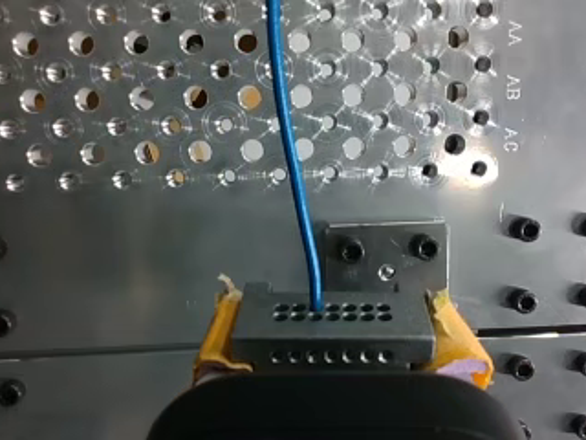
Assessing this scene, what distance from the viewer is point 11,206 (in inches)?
8.64

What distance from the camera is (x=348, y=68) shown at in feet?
0.694

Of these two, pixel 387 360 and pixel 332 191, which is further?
pixel 332 191

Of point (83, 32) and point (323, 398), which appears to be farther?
point (83, 32)

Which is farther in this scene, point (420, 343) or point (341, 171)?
point (341, 171)

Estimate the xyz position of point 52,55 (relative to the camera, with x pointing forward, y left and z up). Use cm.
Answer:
(21.1, 8.8, 6.0)

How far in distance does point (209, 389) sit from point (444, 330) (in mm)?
60

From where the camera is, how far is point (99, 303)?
0.741 ft

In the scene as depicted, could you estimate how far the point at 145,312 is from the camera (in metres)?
0.226

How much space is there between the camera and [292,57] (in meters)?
0.211

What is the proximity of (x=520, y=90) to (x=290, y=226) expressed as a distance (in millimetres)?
105

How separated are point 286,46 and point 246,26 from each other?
0.054 feet

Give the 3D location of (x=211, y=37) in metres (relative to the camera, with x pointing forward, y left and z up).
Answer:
(0.210, 0.030, 0.068)

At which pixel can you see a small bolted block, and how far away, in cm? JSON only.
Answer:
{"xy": [385, 250], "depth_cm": 21.8}

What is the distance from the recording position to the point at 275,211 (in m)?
0.220

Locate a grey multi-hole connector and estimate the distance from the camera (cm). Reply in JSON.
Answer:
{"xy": [334, 323], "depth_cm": 12.0}

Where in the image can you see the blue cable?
(293, 165)

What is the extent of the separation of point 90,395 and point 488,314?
0.553 feet

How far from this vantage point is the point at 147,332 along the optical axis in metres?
0.228

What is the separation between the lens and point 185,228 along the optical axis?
0.725 feet
